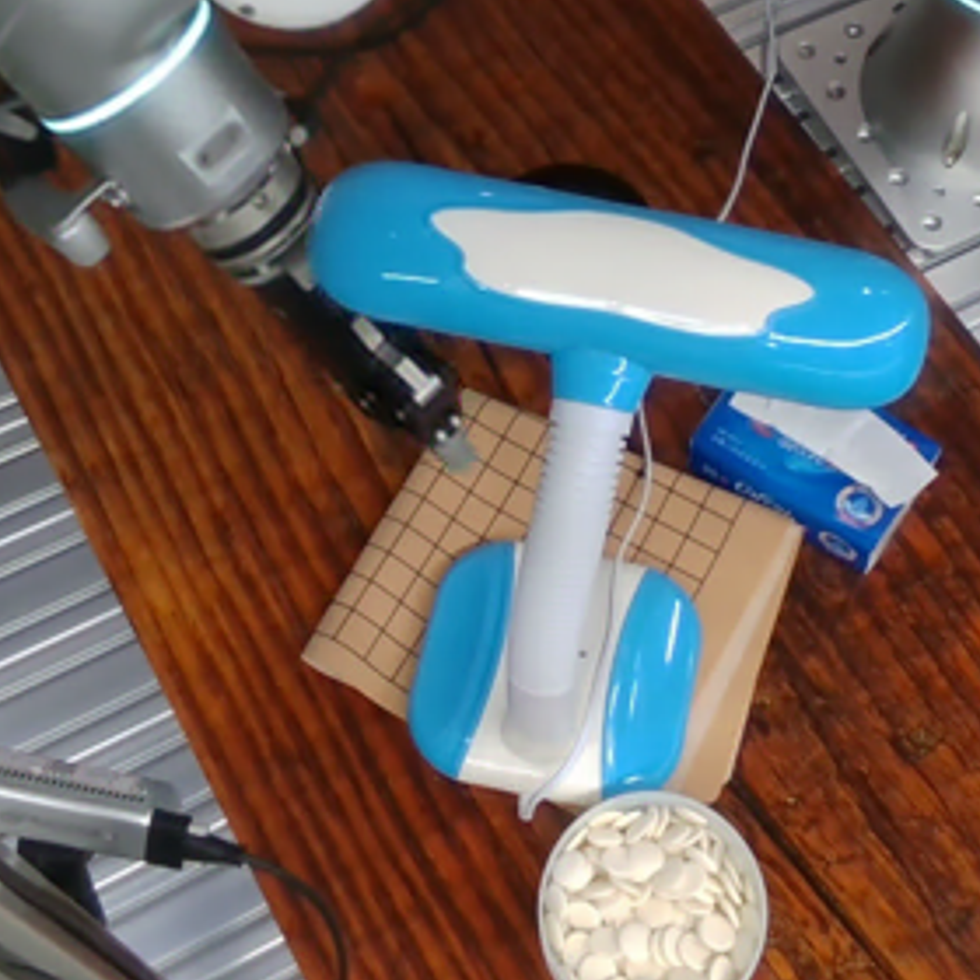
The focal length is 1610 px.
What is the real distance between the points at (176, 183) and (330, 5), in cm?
16.9
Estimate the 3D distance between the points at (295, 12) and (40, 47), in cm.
15.4
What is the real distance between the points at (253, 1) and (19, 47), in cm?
15.2
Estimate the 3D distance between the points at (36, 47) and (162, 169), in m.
0.082
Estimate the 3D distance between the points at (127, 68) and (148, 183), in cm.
6.2
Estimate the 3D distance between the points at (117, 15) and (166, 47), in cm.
2.8
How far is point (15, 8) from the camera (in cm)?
72.6
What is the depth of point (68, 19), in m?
0.733
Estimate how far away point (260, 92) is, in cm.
81.2
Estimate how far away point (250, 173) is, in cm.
80.4
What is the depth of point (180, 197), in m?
0.798
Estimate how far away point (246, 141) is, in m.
0.800
